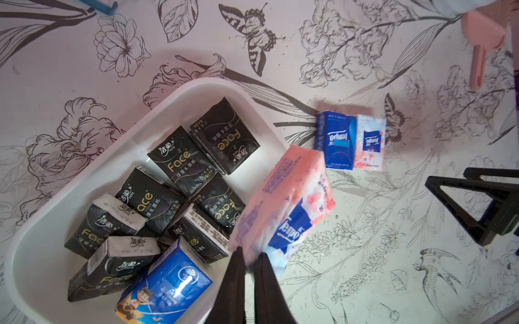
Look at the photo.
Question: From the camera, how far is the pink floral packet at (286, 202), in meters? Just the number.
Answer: 0.083

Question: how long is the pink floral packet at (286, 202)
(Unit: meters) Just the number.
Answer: 0.060

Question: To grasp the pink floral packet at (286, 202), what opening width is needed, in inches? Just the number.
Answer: 1.3

